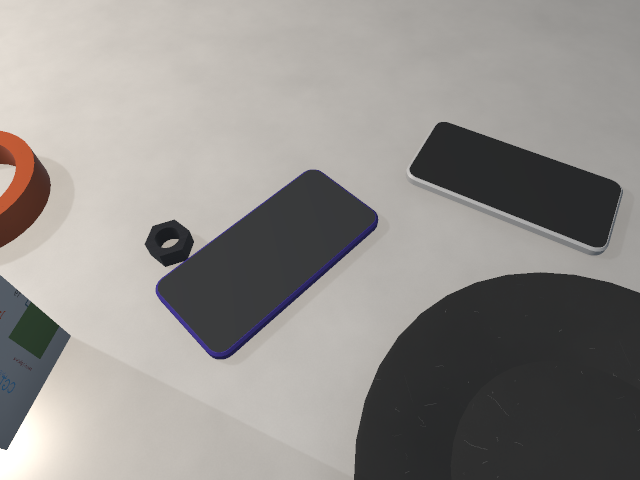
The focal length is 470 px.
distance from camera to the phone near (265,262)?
12.0 inches

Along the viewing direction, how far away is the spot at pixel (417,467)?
9.2 inches

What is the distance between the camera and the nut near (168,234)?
12.6 inches

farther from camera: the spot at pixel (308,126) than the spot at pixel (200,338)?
Yes

